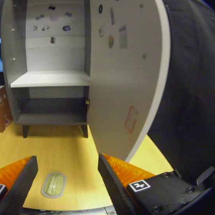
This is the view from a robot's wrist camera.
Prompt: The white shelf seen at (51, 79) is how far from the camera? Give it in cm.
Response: 50.4

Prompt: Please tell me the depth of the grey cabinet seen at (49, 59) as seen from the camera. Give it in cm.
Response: 62.9

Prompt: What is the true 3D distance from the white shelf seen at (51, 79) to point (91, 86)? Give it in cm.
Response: 18.8

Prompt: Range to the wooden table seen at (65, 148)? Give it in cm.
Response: 54.0

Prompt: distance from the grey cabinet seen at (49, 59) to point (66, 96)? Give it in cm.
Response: 30.6

